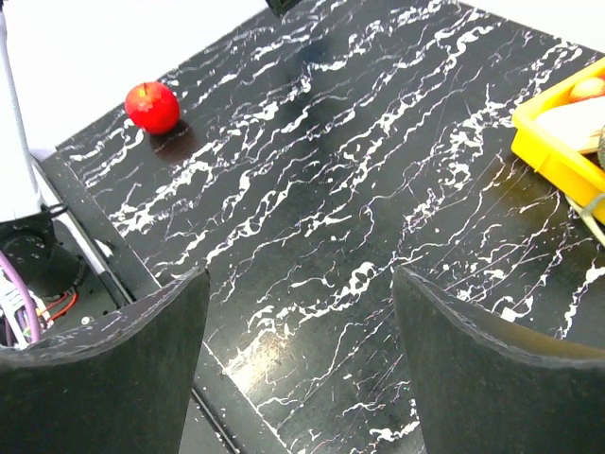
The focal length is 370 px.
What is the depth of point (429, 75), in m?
0.58
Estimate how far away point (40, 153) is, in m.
0.65
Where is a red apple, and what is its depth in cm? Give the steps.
Location: (152, 104)
Edge pixels: (136, 124), (170, 90)
Span in pixels = √((170 − 136)² + (124 − 90)²) = 48 px
Physical span ≈ 7.6 cm
Distance from the camera = focal length × physical span / span in pixels = 370 × 7.6 / 48 = 58.6 cm
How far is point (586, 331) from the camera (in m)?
0.37
